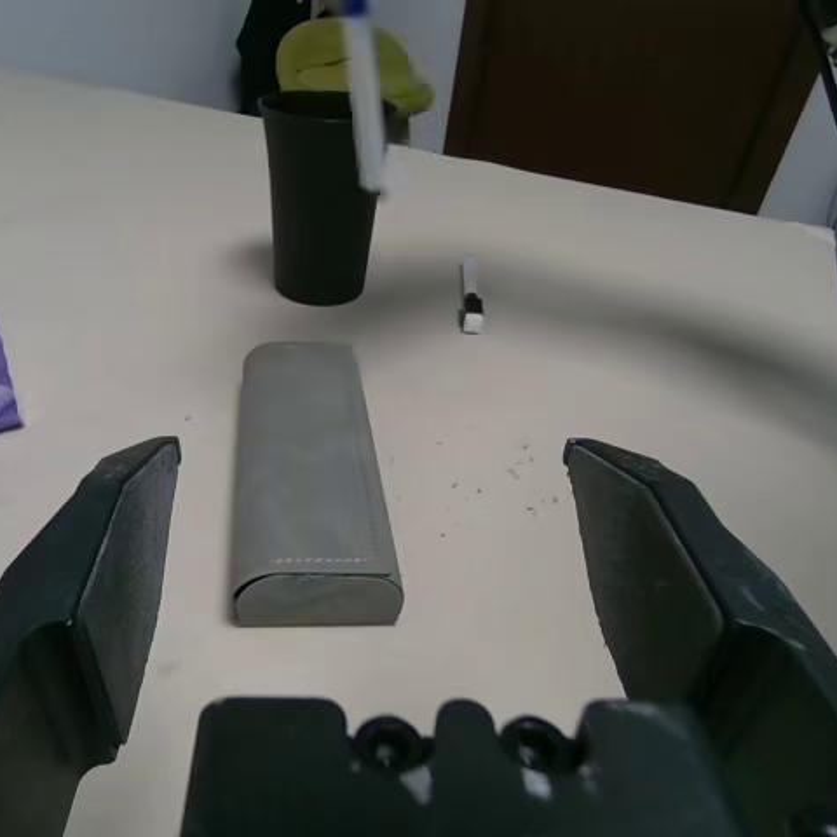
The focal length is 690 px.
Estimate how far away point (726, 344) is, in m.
0.43
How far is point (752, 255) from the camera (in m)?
0.56
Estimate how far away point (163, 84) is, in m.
2.05
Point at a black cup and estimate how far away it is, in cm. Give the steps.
Location: (321, 210)
Endpoints: (313, 93), (330, 304)
Apparent span = sqrt((330 - 313)^2 + (304 - 93)^2) = 212 px
Actual span: about 13.1 cm
Depth = focal length * actual span / apparent span = 690 * 13.1 / 212 = 42.6 cm
